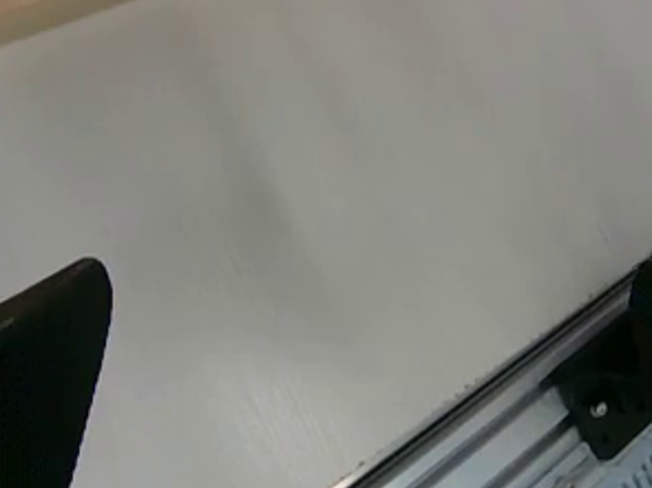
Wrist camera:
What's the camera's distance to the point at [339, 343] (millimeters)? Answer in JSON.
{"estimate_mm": 499}

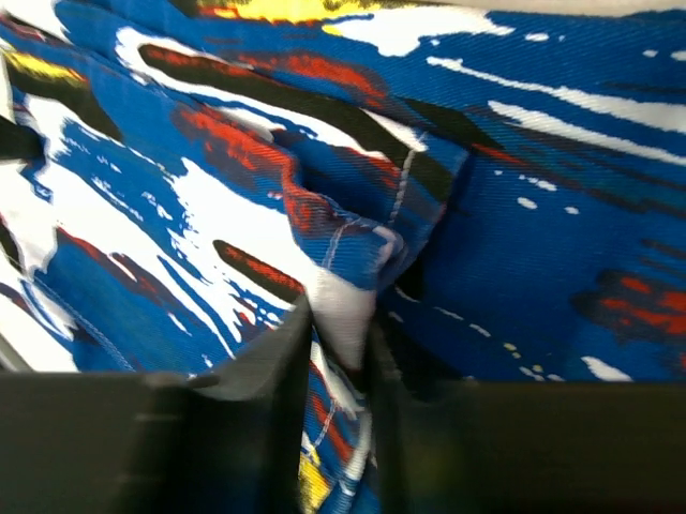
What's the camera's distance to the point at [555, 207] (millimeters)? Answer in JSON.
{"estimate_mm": 105}

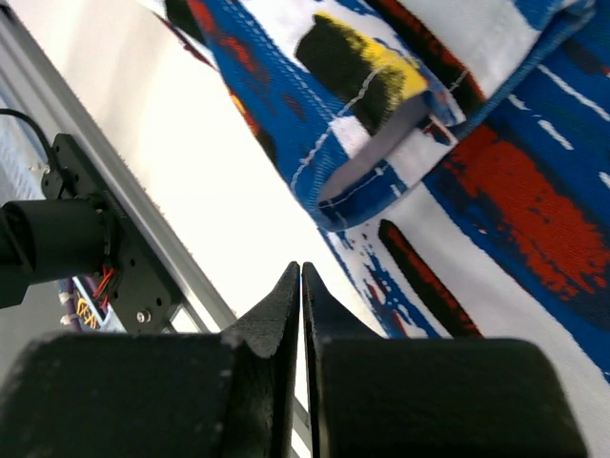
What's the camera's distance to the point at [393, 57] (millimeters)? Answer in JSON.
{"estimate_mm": 116}

